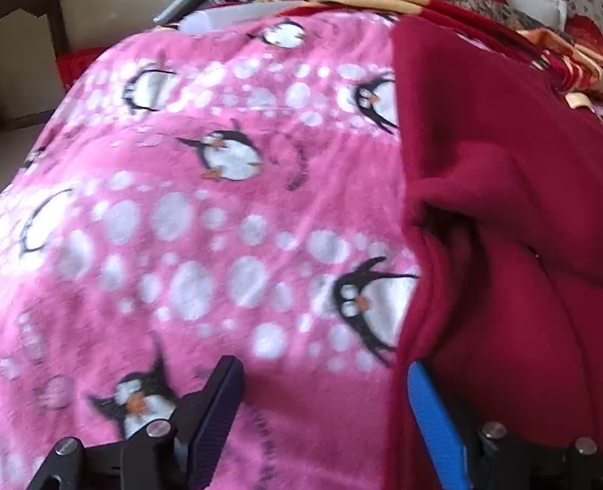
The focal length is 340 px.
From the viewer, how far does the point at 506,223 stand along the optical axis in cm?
15.0

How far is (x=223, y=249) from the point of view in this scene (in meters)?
0.143

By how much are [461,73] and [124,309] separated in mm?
221

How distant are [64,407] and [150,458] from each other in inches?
2.71

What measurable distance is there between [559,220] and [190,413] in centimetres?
19.8

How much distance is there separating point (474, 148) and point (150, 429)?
19.1 cm

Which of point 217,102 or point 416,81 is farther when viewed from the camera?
point 217,102

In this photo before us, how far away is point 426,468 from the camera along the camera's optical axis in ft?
0.321

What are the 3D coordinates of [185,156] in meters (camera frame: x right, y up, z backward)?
(-0.062, 0.048, -0.166)

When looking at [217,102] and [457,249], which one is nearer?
[457,249]

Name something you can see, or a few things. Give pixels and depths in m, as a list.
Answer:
- pink penguin blanket [173, 211]: 0.146 m
- dark red garment [581, 243]: 0.142 m

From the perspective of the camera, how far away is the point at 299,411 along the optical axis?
0.113 metres

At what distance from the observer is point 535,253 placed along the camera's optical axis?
151 mm

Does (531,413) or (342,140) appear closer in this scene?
(531,413)

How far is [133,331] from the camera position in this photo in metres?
0.119

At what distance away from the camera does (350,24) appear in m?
0.231

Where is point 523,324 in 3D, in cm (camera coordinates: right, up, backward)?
(10.3, -3.5, -12.6)

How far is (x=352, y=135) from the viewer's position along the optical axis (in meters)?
0.194
